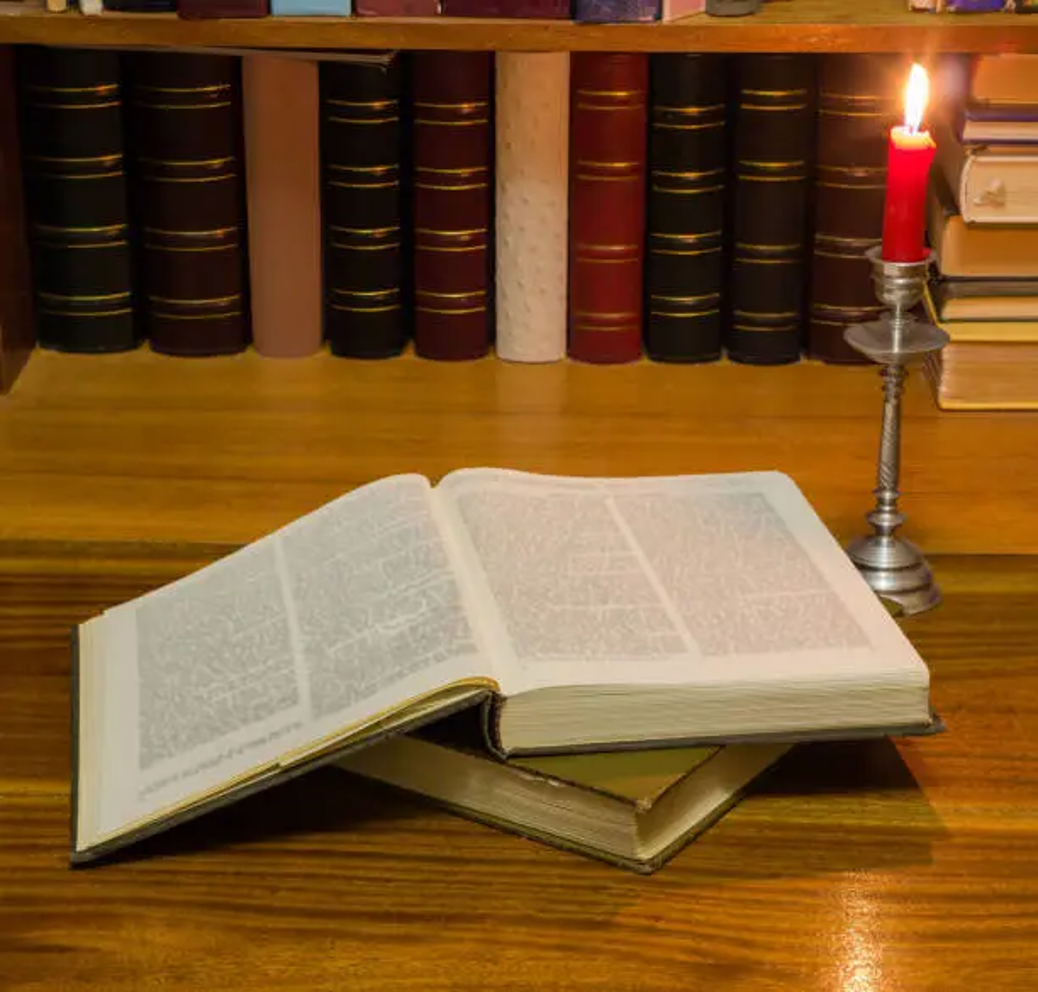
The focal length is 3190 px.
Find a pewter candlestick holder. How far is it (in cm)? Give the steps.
Position in the image: (894, 360)
Opposite edges: (894, 261), (894, 604)
Apparent span = 604 - 261 = 343 px
Real span: about 16.6 cm
Depth = focal length * real span / apparent span = 3190 * 16.6 / 343 = 154.4 cm
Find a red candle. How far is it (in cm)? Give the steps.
Position in the image: (908, 177)
Opposite edges: (901, 260), (916, 66)
Apparent span = sqrt((916 - 901)^2 + (260 - 66)^2) = 195 px
Real span: about 9.0 cm
Depth = focal length * real span / apparent span = 3190 * 9.0 / 195 = 147.2 cm
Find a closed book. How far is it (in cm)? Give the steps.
Position in the image: (575, 789)
Opposite edges: (341, 765), (735, 802)
Apparent span = sqrt((735 - 341)^2 + (802 - 765)^2) = 396 px
Real span: about 16.7 cm
Depth = focal length * real span / apparent span = 3190 * 16.7 / 396 = 134.5 cm
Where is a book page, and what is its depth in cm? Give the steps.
Position in the image: (665, 582)
Opposite edges: (462, 545), (906, 640)
Apparent span = sqrt((906 - 462)^2 + (640 - 545)^2) = 454 px
Real span: about 20.5 cm
Depth = focal length * real span / apparent span = 3190 * 20.5 / 454 = 144.0 cm
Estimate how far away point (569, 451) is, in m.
1.882
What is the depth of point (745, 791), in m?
1.387
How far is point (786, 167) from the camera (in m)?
2.010
